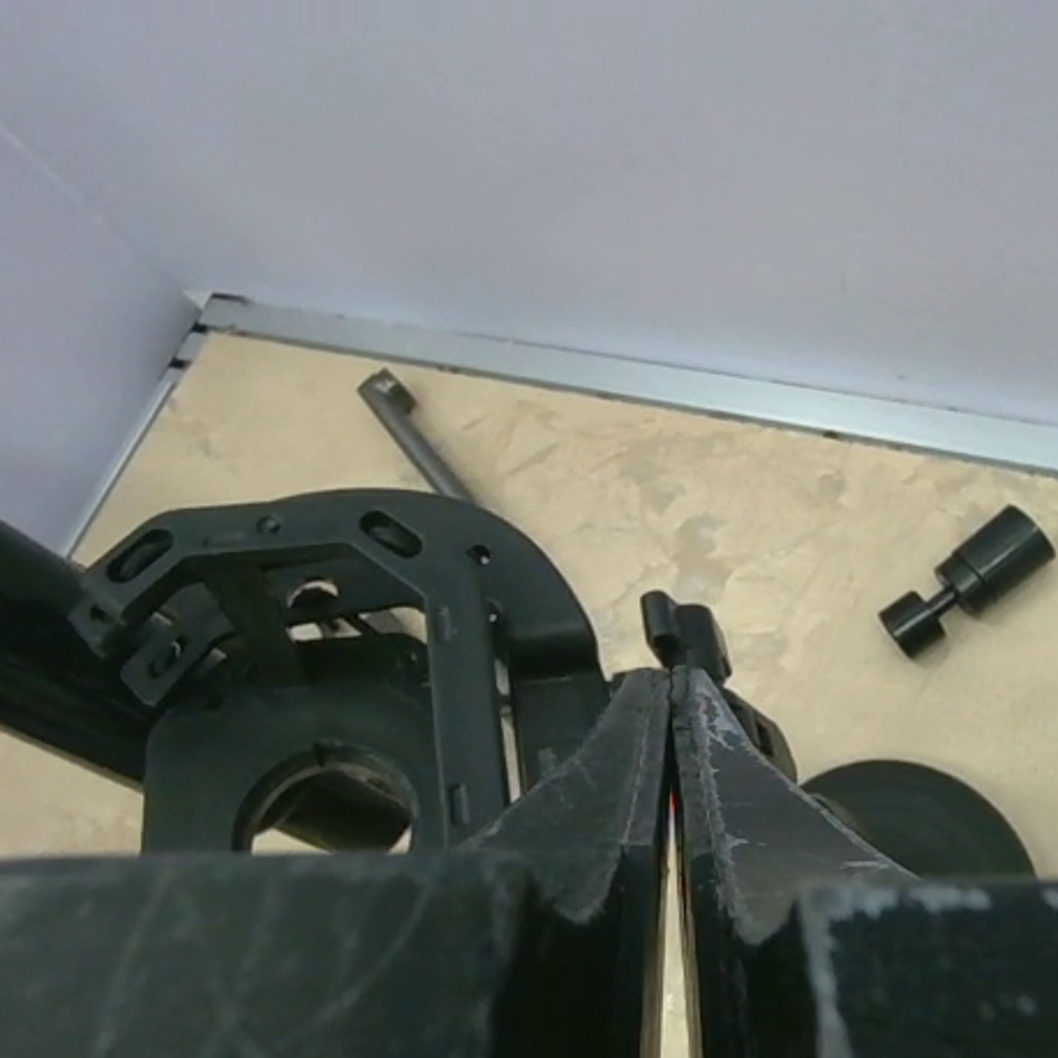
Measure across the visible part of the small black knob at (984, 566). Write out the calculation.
Physical size: about 7.1 cm
Endpoints: (891, 637), (1037, 527)
Size in the image = sqrt((1037 - 891)^2 + (637 - 527)^2) = 183 px
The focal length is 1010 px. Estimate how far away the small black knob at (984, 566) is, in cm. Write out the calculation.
Distance from the camera = focal length * physical size / size in the image = 1010 * 7.1 / 183 = 39.2 cm
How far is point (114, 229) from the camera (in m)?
0.656
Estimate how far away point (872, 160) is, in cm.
34.5
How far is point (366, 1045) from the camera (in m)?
0.038
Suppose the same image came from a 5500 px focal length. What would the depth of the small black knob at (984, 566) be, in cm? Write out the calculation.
Distance from the camera = focal length * physical size / size in the image = 5500 * 7.1 / 183 = 213.4 cm
